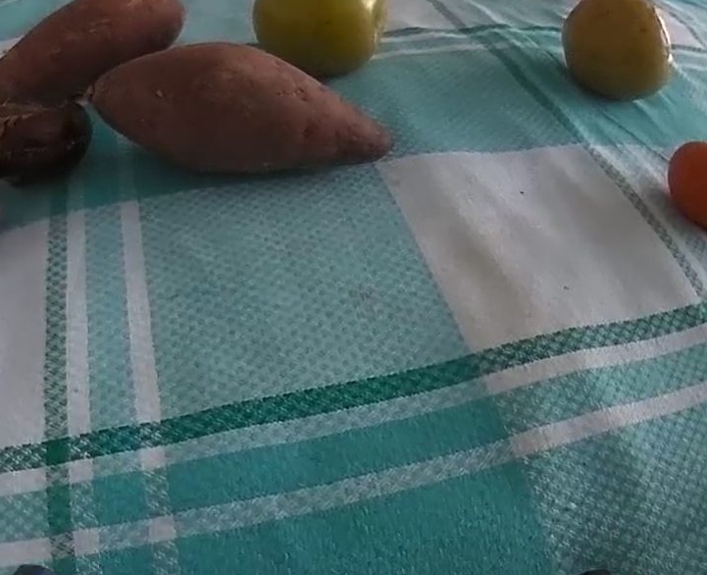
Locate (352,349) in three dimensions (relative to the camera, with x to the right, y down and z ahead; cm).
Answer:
(0.0, 1.4, 14.0)

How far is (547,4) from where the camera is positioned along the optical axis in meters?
0.30

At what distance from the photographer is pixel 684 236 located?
176 millimetres

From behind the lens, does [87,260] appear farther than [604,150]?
No

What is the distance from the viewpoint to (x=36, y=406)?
124 millimetres

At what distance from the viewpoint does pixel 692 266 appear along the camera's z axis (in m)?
0.17

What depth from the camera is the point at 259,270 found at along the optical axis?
6.08 inches

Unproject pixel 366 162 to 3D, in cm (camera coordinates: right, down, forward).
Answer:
(0.4, -3.8, 18.1)

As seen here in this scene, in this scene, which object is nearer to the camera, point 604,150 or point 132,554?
point 132,554

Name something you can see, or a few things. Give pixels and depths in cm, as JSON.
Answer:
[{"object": "teal-and-white checked cloth", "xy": [316, 361], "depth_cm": 13.7}, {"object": "yellow-green apple", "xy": [318, 16], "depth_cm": 20.5}]

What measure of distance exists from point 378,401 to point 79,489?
0.221 ft

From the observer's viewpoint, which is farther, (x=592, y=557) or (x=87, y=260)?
(x=87, y=260)

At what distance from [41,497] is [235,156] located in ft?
0.34

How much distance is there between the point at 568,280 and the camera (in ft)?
0.52

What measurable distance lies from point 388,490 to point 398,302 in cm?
5.0

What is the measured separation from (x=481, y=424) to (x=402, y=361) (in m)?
0.02

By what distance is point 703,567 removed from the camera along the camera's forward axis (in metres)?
0.10

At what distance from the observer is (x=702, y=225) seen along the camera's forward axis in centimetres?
18.1
